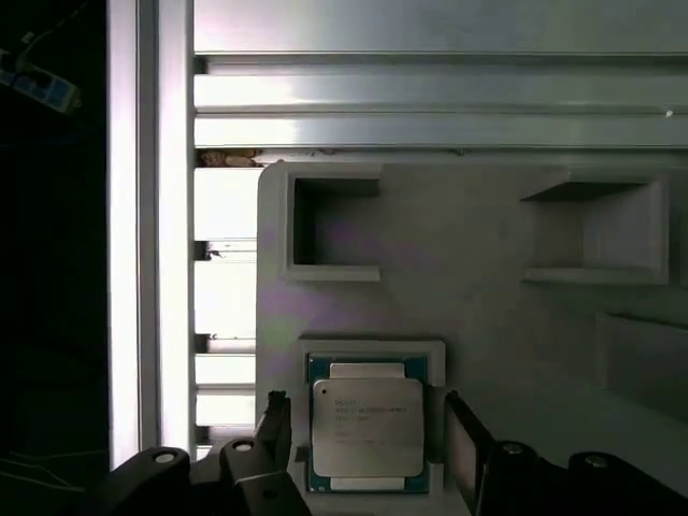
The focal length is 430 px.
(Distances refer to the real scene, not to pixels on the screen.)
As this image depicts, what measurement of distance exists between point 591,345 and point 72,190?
1116 millimetres

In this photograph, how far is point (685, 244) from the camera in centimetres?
17.3

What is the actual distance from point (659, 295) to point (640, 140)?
6.6cm

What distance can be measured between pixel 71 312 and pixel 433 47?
42.49 inches

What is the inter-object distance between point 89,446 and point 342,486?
1.100 m

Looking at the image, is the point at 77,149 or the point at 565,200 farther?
the point at 77,149

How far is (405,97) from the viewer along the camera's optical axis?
7.15 inches

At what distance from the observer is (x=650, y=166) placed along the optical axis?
0.594 ft

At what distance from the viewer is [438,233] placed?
17.5 centimetres

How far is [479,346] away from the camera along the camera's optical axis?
17.5 centimetres

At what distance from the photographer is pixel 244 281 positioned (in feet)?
0.599

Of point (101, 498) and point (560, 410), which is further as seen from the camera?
point (560, 410)

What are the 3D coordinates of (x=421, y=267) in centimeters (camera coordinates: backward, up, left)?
(-17.5, 0.0, -3.3)

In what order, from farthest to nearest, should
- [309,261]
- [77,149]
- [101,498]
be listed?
1. [77,149]
2. [309,261]
3. [101,498]

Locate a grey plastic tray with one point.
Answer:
(484, 312)

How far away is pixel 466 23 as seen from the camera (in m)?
0.180

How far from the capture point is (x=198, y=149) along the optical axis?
0.185m

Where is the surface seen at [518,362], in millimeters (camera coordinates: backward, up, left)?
(-175, -40, -73)

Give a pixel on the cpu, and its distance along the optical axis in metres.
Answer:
(368,435), 0.161 metres
